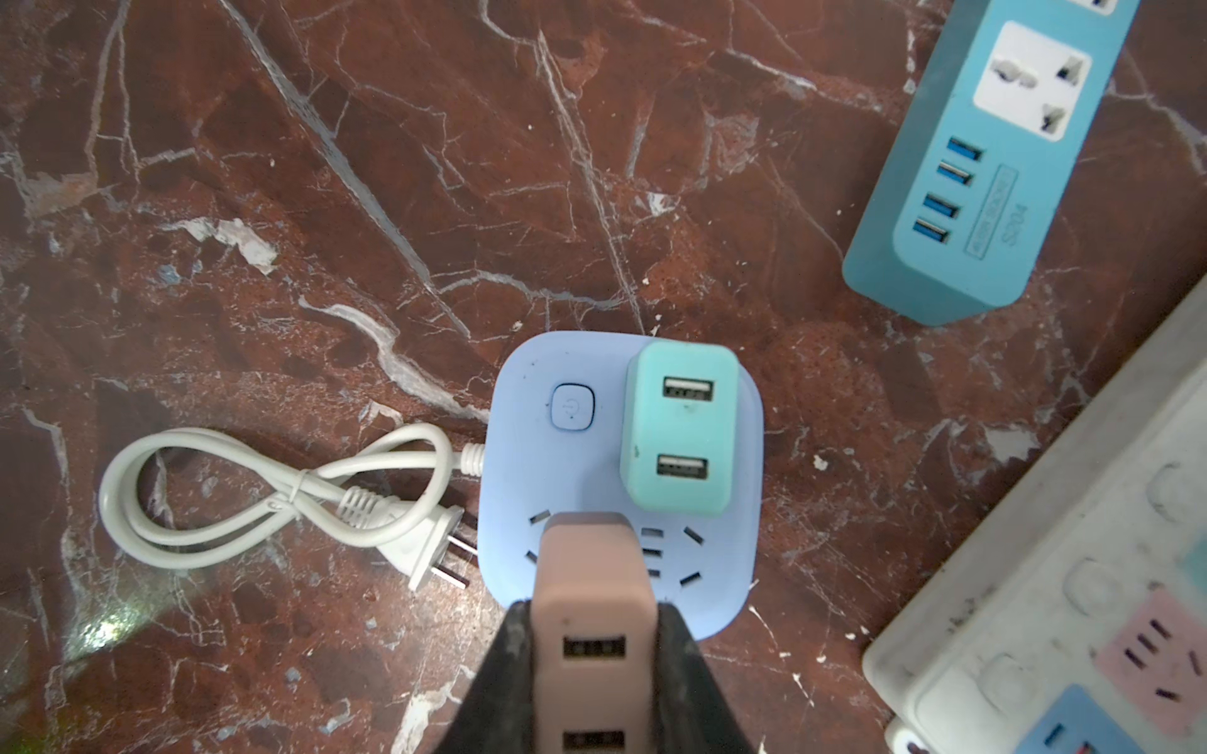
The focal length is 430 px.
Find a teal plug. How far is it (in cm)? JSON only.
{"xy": [681, 388], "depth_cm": 10.7}
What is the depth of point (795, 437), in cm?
17.9
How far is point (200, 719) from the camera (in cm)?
17.8
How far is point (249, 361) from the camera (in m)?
0.19
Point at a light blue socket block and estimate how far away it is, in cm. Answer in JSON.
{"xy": [936, 281], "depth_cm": 15.2}
